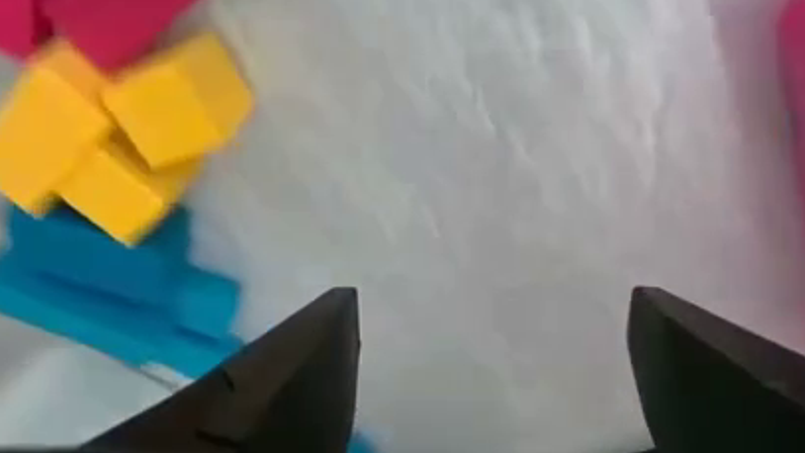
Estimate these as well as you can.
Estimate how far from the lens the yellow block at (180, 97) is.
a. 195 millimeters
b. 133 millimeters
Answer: a. 195 millimeters
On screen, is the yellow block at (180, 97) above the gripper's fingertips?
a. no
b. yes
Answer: b. yes
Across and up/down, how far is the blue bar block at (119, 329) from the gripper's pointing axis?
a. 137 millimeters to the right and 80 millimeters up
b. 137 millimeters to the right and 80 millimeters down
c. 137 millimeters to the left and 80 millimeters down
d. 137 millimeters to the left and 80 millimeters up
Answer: c. 137 millimeters to the left and 80 millimeters down
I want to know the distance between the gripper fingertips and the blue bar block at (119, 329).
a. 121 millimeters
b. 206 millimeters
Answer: b. 206 millimeters
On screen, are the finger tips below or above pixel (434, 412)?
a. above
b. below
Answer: a. above
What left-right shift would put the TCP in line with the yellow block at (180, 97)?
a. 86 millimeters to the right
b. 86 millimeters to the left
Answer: b. 86 millimeters to the left
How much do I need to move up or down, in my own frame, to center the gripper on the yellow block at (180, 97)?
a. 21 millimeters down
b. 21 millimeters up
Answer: b. 21 millimeters up
